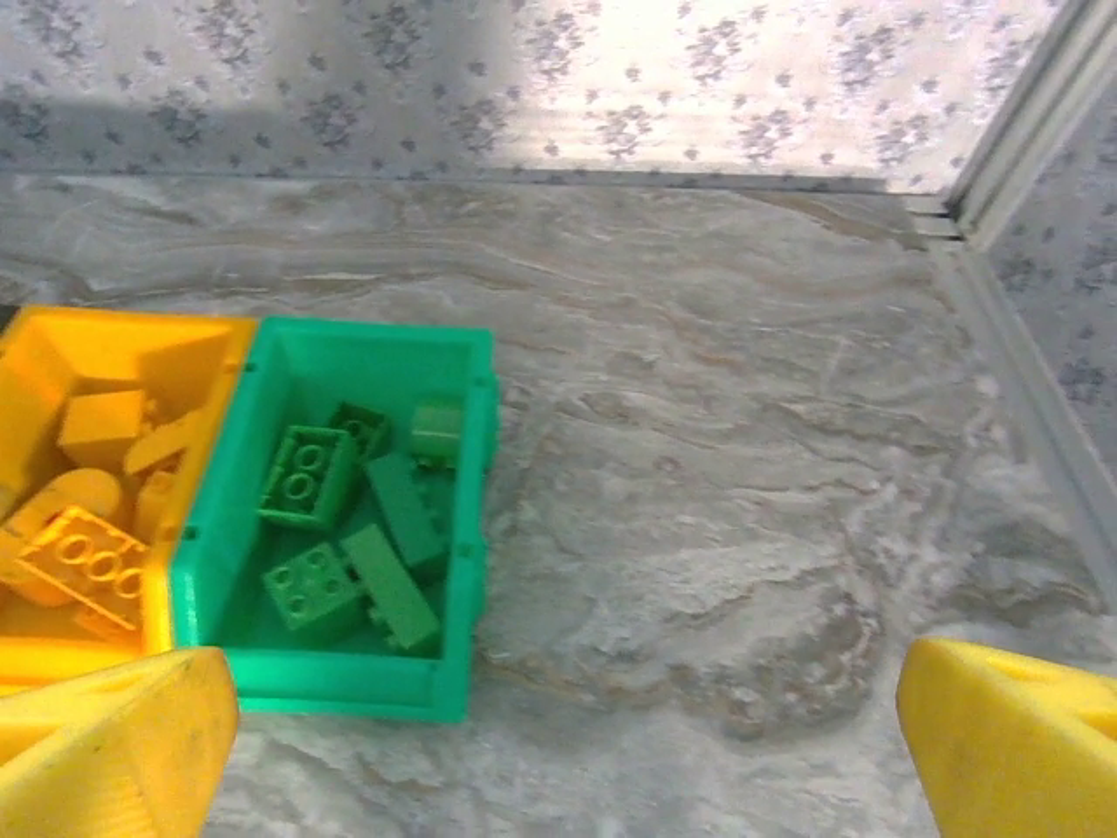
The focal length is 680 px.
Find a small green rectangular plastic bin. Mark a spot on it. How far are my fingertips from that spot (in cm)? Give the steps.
Where the fingertips would meet: at (568, 678), depth ≈ 9.3 cm
Small green rectangular plastic bin: at (308, 367), depth ≈ 36.4 cm
Forward = object depth - fingertip depth = 36.4 - 9.3 = 27.1 cm
Right of the fingertips ≈ -13.6 cm
Down from the fingertips ≈ -6.3 cm
Total distance = sqrt(forward^2 + right^2 + down^2) = sqrt(27.1^2 + (-13.6)^2 + (-6.3)^2) = 31.0 cm
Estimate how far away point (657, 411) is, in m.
0.426
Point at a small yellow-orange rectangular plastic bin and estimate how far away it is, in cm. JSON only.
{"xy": [114, 397], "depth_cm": 36.6}
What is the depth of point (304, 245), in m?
0.496
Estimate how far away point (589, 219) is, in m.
0.529
